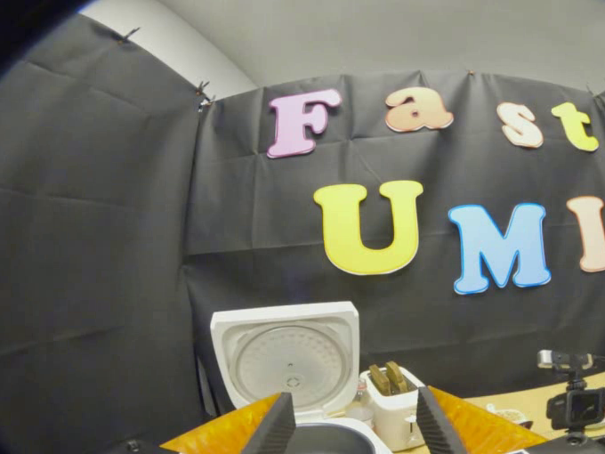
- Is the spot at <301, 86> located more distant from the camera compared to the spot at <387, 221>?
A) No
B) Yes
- B
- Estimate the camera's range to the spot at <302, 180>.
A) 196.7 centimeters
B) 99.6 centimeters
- B
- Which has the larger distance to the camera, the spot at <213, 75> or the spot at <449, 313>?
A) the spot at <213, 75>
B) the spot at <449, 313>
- A
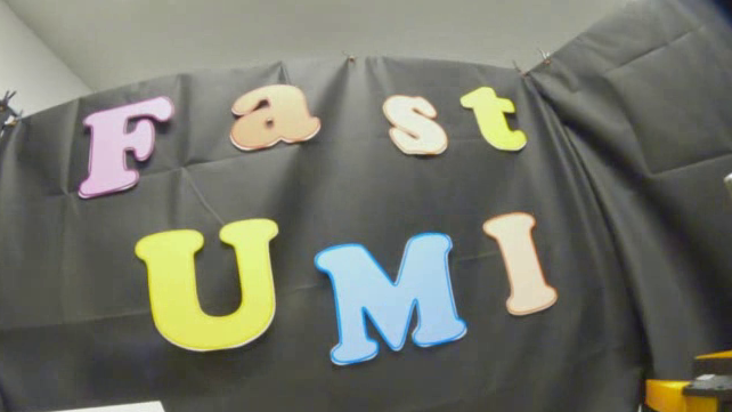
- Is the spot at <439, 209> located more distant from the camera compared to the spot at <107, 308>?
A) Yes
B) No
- A
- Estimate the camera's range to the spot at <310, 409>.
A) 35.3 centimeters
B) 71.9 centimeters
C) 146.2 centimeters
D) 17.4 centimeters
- B
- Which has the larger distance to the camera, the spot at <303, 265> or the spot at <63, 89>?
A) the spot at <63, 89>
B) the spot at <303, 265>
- A
